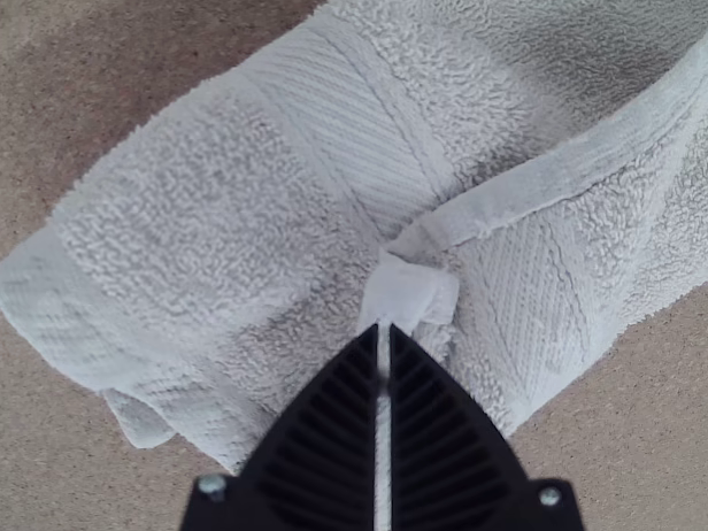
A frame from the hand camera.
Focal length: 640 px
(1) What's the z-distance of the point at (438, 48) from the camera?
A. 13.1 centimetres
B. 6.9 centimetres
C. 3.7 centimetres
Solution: A. 13.1 centimetres
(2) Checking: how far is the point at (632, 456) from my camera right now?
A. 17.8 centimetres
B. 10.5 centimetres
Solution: A. 17.8 centimetres
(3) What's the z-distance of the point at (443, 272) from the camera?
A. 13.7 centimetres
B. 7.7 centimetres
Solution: A. 13.7 centimetres
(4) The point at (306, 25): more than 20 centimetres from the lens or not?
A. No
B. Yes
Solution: A. No
